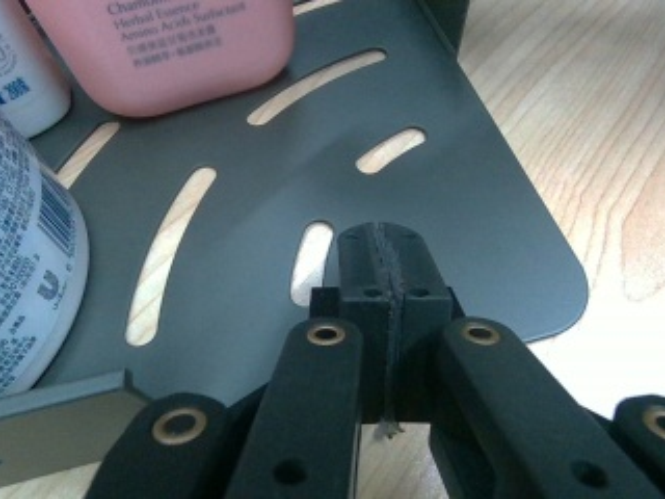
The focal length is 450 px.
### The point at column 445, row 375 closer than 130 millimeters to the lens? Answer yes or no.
yes

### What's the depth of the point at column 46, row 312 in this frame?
99 millimeters

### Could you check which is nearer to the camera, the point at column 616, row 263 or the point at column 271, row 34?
the point at column 616, row 263

